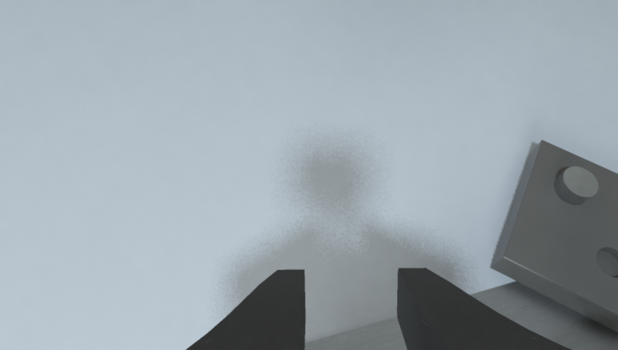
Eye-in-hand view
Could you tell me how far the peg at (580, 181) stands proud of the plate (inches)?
0.5
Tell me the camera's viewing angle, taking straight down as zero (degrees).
31
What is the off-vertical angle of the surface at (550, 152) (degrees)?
90
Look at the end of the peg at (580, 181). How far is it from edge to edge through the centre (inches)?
0.9
